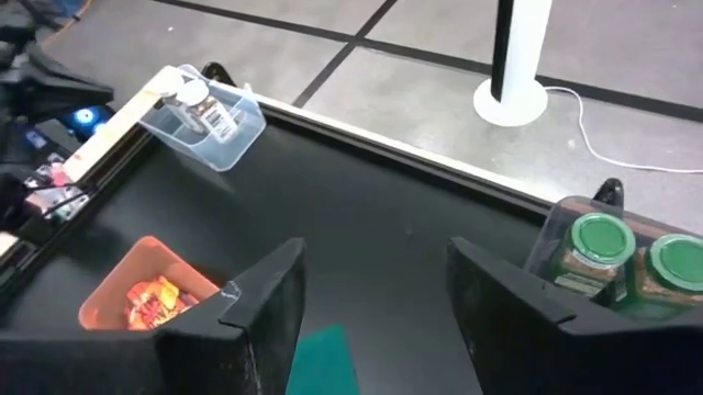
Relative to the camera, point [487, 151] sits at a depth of 146.6 centimeters.
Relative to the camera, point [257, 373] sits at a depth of 6.4 centimeters.
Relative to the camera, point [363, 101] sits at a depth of 180.5 centimeters.
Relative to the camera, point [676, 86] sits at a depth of 141.2 centimeters.
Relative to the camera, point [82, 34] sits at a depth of 317.6 centimeters.
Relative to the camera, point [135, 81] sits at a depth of 249.6 centimeters.
